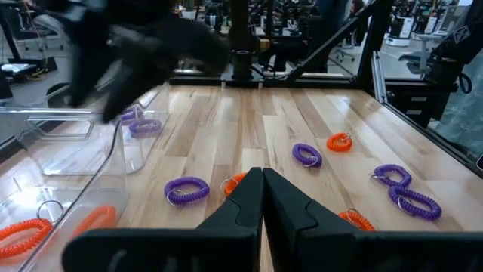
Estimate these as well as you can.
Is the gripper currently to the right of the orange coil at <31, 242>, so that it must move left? yes
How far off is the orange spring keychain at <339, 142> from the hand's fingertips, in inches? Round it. 14 in
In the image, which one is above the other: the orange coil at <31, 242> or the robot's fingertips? the robot's fingertips
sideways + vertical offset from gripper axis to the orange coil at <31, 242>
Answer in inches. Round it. 8 in left / 5 in down
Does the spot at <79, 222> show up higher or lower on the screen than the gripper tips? lower
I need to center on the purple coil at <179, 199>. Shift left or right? left
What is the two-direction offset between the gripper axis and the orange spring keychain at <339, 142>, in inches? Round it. 6 in right / 4 in down
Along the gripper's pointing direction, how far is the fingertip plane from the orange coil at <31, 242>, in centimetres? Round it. 9 cm
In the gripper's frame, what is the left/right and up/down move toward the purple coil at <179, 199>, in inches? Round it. 3 in left / 4 in down
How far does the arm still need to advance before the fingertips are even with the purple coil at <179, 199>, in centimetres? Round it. 15 cm
